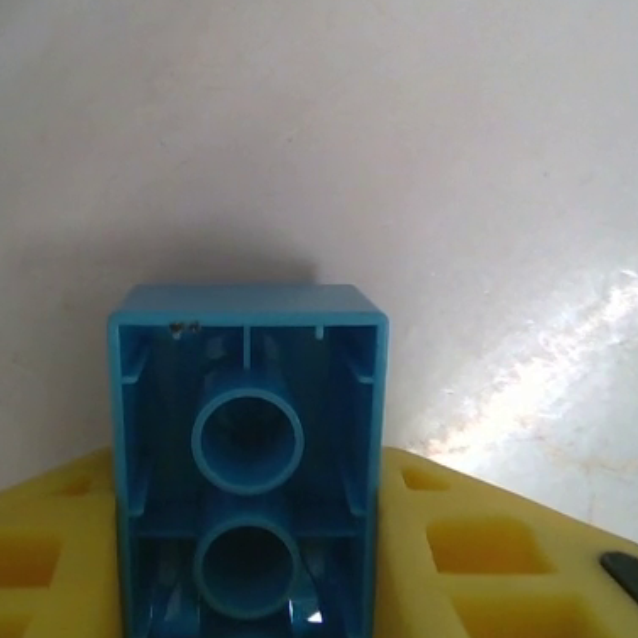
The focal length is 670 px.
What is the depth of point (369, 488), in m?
0.08
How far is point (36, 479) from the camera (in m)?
0.08
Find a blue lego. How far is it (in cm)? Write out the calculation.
Position in the image: (249, 385)
Opposite edges: (115, 467), (378, 467)
Span in the image = 378 - 115 = 263 px
True span ≈ 3.0 cm
Distance from the camera = focal length × true span / span in the image = 670 × 3.0 / 263 = 7.6 cm
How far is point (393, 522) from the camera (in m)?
0.07
